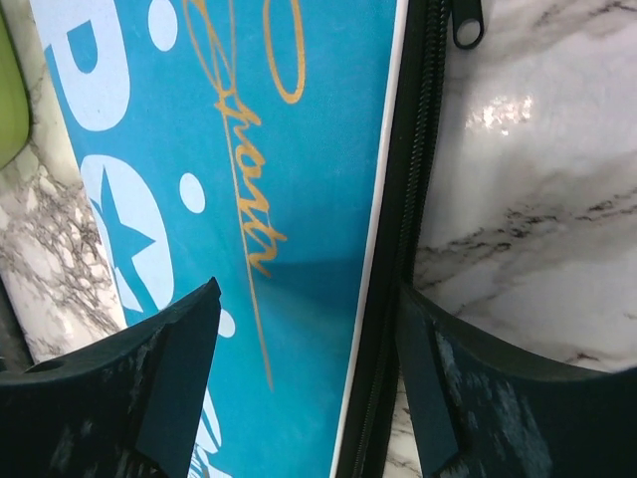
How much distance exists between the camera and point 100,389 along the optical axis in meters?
0.07

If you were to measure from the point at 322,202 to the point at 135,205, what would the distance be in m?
0.13

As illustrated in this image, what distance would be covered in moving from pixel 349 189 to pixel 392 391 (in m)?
0.09

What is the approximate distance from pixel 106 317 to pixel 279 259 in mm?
263

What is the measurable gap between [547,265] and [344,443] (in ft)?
0.38

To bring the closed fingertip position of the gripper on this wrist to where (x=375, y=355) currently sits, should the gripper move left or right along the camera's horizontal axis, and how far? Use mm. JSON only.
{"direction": "right", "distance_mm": 28}

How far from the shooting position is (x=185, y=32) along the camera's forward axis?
159 millimetres

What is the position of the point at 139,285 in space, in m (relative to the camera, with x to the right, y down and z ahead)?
(-0.114, 0.028, 0.245)

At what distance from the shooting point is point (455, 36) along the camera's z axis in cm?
11.4

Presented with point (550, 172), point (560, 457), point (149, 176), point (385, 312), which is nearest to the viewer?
point (560, 457)

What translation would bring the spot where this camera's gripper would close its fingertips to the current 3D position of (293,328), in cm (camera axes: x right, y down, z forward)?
(-0.6, 1.9, 2.4)

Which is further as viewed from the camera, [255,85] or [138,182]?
[138,182]

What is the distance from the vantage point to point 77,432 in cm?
6.2

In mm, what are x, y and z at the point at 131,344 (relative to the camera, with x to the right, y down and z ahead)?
(-43, 24, 89)

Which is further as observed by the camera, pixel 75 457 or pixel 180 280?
pixel 180 280

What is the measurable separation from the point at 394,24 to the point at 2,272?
0.64 meters

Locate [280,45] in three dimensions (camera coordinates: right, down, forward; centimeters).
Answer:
(-1.4, -6.8, 13.5)

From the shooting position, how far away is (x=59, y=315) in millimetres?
437

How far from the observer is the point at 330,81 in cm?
12.8

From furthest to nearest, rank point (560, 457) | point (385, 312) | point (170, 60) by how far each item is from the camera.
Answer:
point (170, 60) → point (385, 312) → point (560, 457)

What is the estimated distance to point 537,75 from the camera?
0.350ft

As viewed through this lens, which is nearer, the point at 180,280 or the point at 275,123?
the point at 275,123

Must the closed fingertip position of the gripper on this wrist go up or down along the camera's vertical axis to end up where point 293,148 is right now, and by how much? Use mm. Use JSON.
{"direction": "up", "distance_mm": 54}

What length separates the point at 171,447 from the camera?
10.0 cm

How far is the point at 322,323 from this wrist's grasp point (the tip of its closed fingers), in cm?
2.0

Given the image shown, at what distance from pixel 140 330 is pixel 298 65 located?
0.320 ft

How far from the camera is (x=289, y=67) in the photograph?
13.6 centimetres
